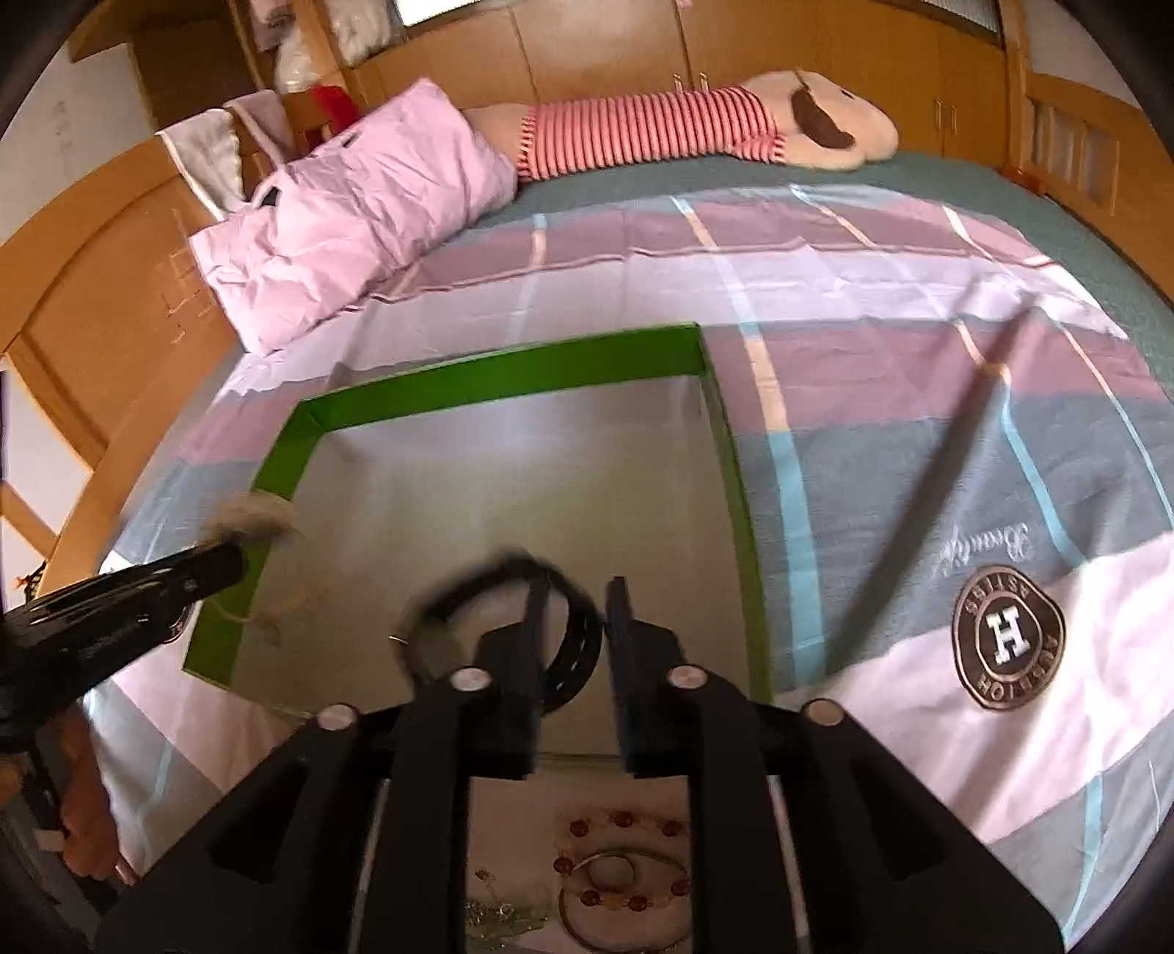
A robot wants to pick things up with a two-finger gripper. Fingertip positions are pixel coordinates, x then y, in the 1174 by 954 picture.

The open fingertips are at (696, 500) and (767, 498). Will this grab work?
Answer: Yes

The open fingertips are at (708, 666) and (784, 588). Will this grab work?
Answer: Yes

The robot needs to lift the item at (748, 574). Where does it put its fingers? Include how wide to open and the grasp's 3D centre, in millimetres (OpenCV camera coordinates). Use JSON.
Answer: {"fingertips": [[710, 569], [773, 563]], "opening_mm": 26, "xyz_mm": [63, 35, 168]}

